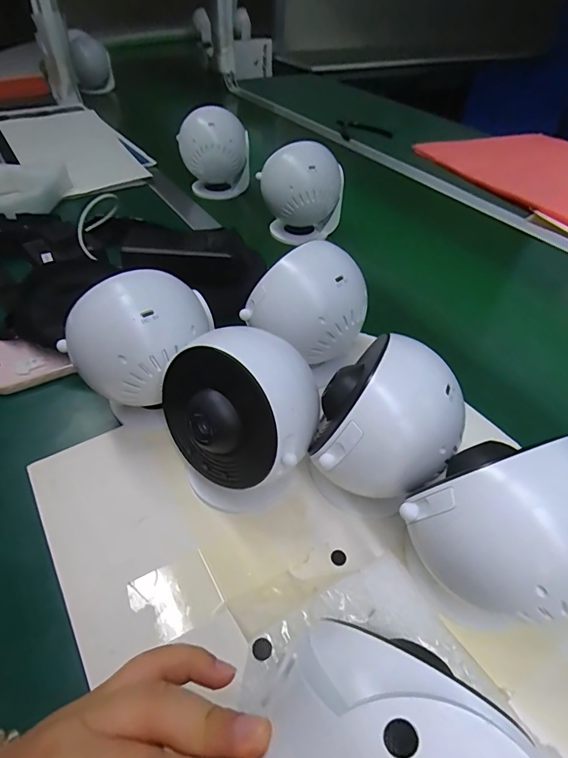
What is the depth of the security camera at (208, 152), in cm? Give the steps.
Endpoints: (212, 105), (212, 200)
Actual span ≈ 15.3 cm
Span in pixels = 200 − 105 = 95 px
Focal length ≈ 430 px
Distance = focal length × actual span / span in pixels = 430 × 15.3 / 95 = 69.3 cm
